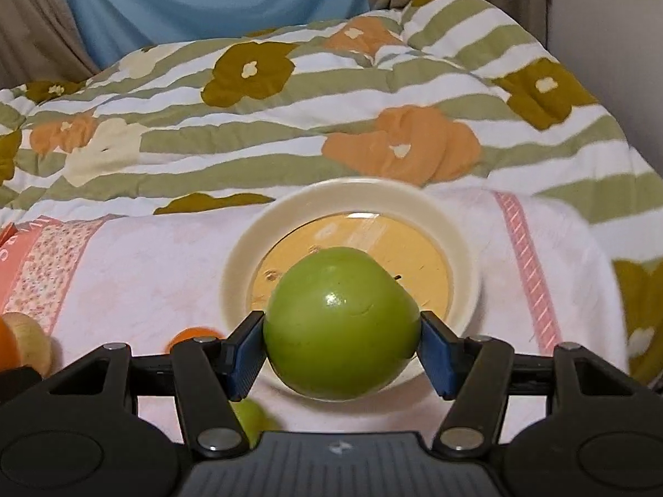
Operator: How far off is the cream plate at pixel (380, 217) from the green apple at pixel (340, 329)?
Options: 15.6 centimeters | 25.9 centimeters
Robot: 25.9 centimeters
Operator: Which is the more distant of the cream plate and the green apple at pixel (340, 329)?
Options: the cream plate | the green apple
Robot: the cream plate
Operator: Teleop here, how wide is the green apple at pixel (340, 329) so I can set the jaws?
Options: 3.3 centimeters | 4.8 centimeters | 6.9 centimeters
Robot: 4.8 centimeters
